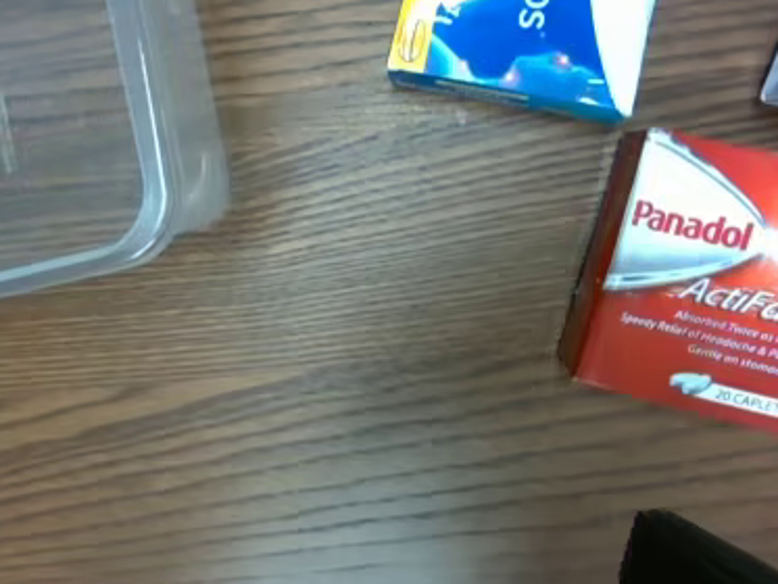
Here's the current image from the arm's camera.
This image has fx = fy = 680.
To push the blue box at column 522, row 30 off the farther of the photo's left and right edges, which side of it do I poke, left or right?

Right.

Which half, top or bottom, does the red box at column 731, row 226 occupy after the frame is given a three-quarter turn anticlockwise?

Bottom.

